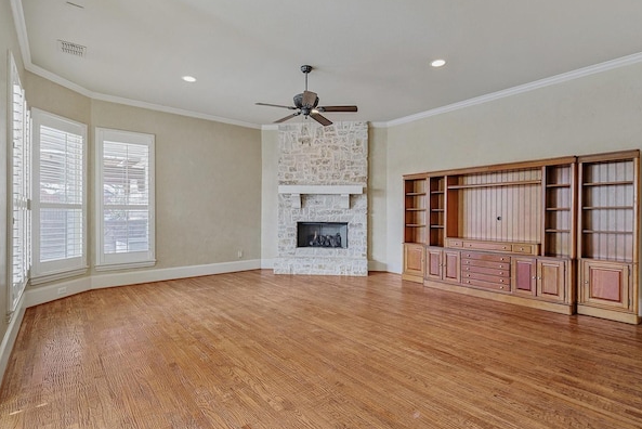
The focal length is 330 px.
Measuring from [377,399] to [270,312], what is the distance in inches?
89.9

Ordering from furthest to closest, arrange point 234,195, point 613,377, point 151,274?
point 234,195
point 151,274
point 613,377

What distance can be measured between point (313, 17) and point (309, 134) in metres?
3.96

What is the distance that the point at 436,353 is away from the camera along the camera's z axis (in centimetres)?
311

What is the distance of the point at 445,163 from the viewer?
6.33m

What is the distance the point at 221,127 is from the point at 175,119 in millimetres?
942

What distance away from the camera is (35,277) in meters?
4.60

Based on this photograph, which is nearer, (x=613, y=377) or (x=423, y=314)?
(x=613, y=377)

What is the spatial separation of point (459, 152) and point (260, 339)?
188 inches

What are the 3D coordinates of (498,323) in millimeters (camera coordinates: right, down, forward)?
(2125, 1303, 4003)

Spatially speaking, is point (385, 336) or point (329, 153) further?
point (329, 153)

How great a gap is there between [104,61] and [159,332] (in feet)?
11.6

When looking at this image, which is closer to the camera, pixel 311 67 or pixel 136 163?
pixel 311 67

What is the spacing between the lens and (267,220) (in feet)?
25.3

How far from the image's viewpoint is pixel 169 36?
376cm

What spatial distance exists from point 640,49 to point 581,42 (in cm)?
86

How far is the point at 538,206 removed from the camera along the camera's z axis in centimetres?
509

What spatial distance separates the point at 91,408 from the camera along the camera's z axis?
223 centimetres

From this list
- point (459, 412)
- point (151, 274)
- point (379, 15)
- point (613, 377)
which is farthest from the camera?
point (151, 274)

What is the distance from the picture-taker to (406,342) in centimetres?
337

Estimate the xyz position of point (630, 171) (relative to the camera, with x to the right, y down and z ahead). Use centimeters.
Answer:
(388, -54, 421)

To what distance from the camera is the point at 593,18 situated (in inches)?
132

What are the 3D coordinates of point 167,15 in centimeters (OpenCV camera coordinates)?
(-155, -200, 337)
